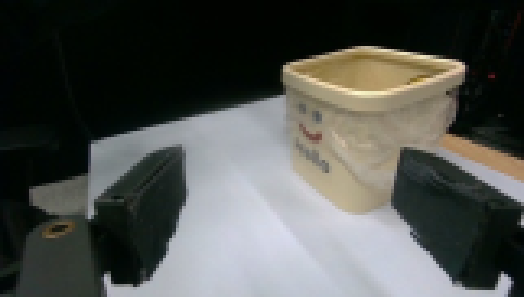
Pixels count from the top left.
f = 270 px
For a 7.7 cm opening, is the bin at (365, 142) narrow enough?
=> no
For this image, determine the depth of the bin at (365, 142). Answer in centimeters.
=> 26.5 cm
